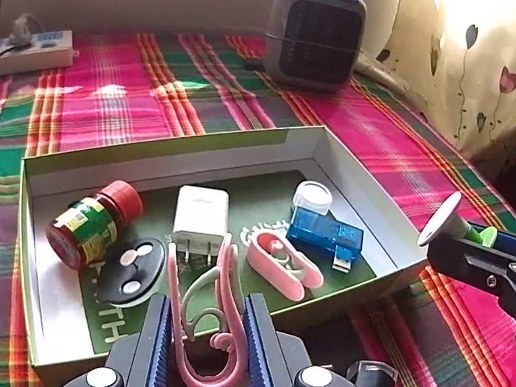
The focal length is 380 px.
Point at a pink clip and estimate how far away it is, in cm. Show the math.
Pixel: (273, 257)
Opposite edges: (267, 281), (296, 249)
Span in the image = √((296 - 267)² + (281 - 249)²) = 43 px
Actual span ≈ 2.6 cm
Depth = focal length · actual span / span in the image = 380 · 2.6 / 43 = 23.0 cm
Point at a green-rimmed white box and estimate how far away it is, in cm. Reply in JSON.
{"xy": [260, 167], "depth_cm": 30.5}
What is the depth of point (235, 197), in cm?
27.5
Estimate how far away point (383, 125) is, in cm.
41.3
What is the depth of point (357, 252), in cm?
23.5
